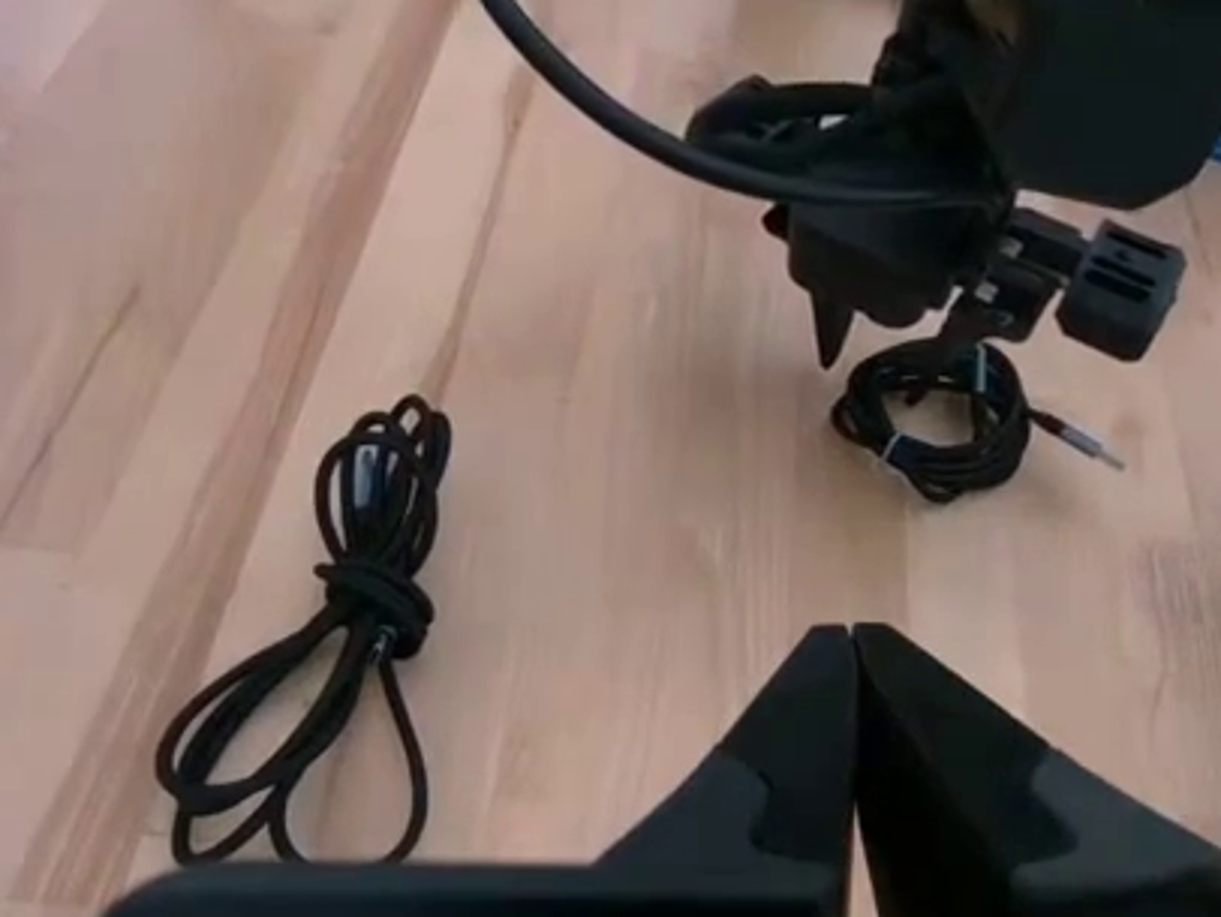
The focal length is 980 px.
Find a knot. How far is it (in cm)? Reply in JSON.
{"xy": [374, 593], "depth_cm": 29.2}
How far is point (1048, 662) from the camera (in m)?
0.38
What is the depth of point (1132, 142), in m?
0.23
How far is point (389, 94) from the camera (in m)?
0.44
